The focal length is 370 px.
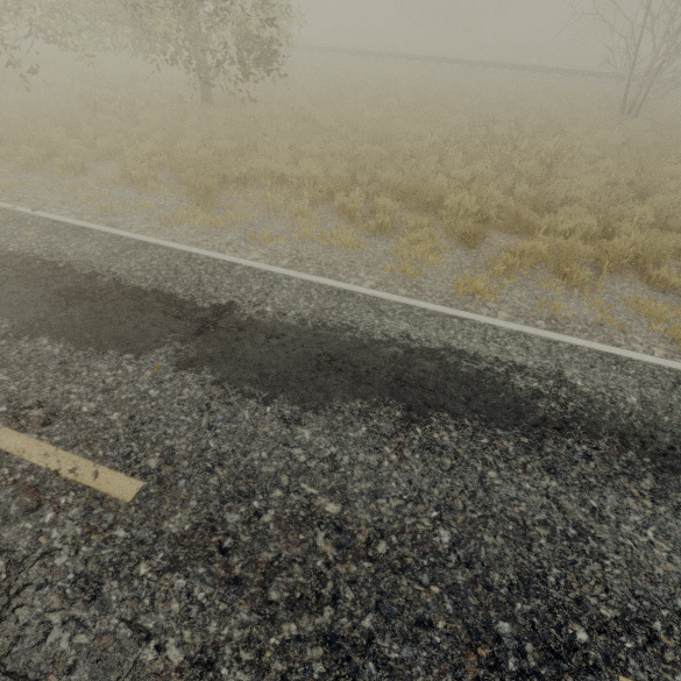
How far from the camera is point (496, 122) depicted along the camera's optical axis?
42.0 ft

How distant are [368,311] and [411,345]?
0.83m

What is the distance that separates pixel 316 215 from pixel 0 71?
17.4 metres

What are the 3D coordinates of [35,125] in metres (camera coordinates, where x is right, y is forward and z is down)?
(-8.57, 10.44, -6.04)

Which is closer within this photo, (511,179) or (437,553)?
(437,553)

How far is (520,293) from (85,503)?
19.8 feet

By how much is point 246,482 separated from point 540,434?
278cm

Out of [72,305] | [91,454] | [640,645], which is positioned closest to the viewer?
[640,645]

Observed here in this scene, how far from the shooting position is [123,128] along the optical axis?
11.3m

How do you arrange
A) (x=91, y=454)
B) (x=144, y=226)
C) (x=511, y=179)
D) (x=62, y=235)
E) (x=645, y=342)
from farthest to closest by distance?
(x=511, y=179)
(x=144, y=226)
(x=62, y=235)
(x=645, y=342)
(x=91, y=454)

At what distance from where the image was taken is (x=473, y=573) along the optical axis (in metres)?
2.65

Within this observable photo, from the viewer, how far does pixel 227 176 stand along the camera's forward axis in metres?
8.48

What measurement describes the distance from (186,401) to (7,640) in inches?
76.3

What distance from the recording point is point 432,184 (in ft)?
28.2

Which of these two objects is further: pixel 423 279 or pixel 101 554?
pixel 423 279

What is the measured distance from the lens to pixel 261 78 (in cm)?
1115

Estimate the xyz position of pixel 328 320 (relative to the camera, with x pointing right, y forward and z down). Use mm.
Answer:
(-150, 4782, -252)

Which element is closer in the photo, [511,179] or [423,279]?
[423,279]

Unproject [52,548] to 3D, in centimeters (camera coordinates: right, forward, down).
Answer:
(-204, 261, 148)

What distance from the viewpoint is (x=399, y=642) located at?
2335 millimetres

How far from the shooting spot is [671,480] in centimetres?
333

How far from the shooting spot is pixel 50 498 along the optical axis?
2.86 metres

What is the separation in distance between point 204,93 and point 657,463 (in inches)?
630
